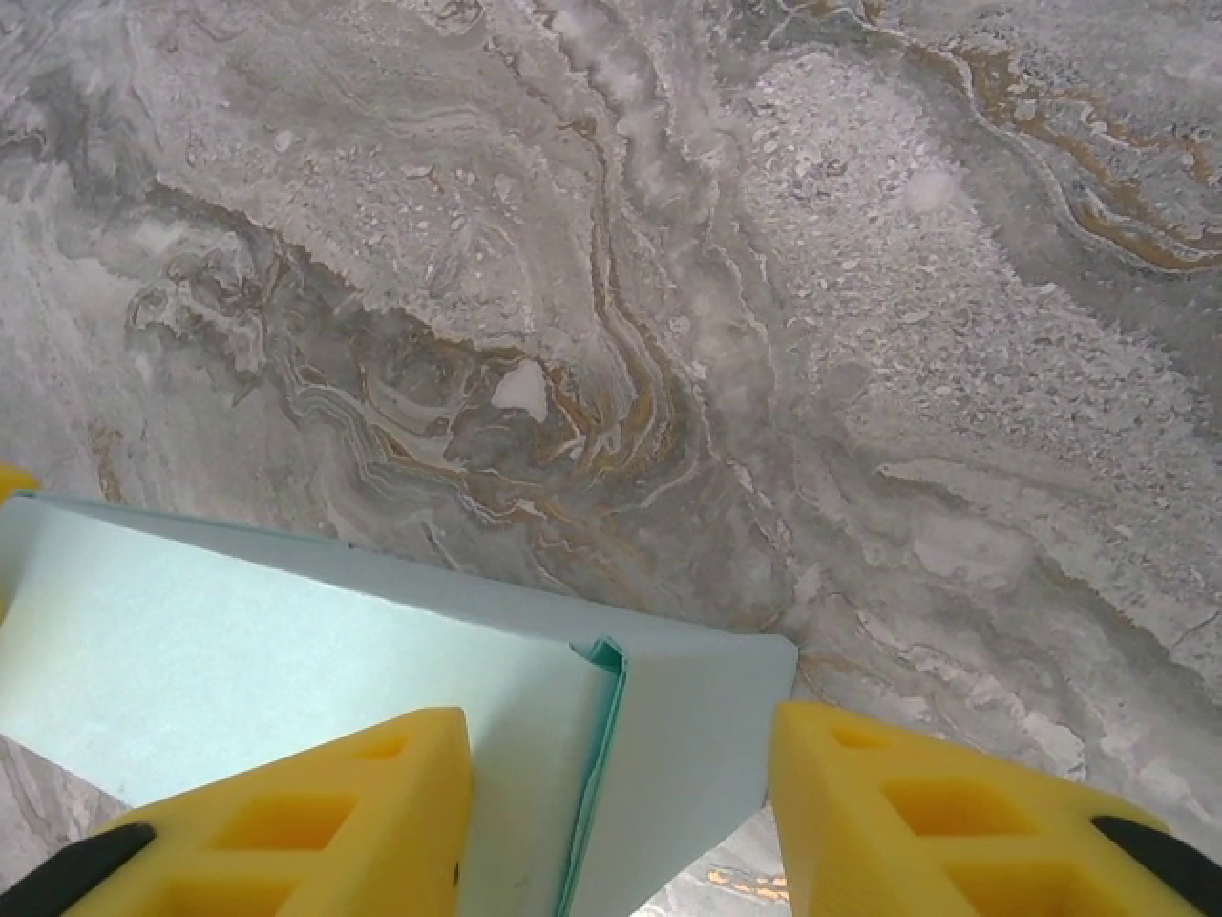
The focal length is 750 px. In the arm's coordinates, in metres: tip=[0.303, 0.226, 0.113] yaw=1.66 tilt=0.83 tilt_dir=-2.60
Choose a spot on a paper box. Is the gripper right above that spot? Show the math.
Paper box: pixel (180, 654)
Where the gripper would land: (621, 741)
Error right in the image ≈ -0.080 m
Error up in the image ≈ 0.012 m
Image right, in the arm's axes = (cos(yaw), sin(yaw)) = (cos(1.66), sin(1.66)) = (-0.089, 0.996)
Image up, in the arm's axes = (-sin(yaw), cos(yaw)) = (-0.996, -0.089)
Move = error right * image right + error up * image up = -0.080 * (-0.089, 0.996) + 0.012 * (-0.996, -0.089) = (-0.005, -0.081) m
New position = tip + move = (0.303, 0.226) + (-0.005, -0.081) = (0.298, 0.145) m
Length of the move = sqrt((-0.005)^2 + (-0.081)^2) = 0.081 m
Lined up (within 0.02 m)? 0.081 >= 0.02, so no
